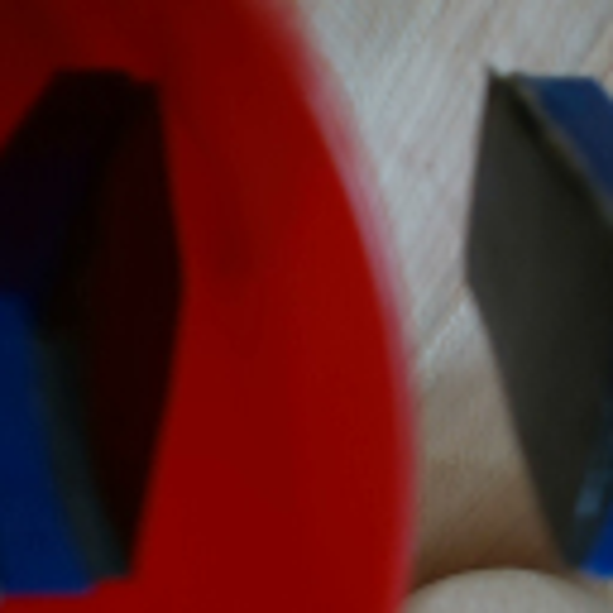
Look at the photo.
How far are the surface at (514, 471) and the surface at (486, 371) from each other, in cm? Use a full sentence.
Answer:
The Euclidean distance from the surface at (514, 471) to the surface at (486, 371) measures 2.7cm.
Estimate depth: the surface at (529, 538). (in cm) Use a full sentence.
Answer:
Seen from the camera, the surface at (529, 538) lies at a depth of 15.5cm.
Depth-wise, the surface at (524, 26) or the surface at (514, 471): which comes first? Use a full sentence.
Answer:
Measured from the camera, the closer of the surface at (524, 26) and the surface at (514, 471) is the surface at (524, 26).
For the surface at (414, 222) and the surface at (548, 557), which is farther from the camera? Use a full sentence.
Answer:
As for the surface at (414, 222) and the surface at (548, 557), the farther away is the surface at (548, 557).
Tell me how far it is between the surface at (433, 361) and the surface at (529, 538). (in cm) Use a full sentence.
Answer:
A straight line from the surface at (433, 361) to the surface at (529, 538) would be 5.4cm long.
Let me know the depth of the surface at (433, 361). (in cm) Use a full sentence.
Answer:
Along the camera's viewing axis, the surface at (433, 361) is 12.9cm out.
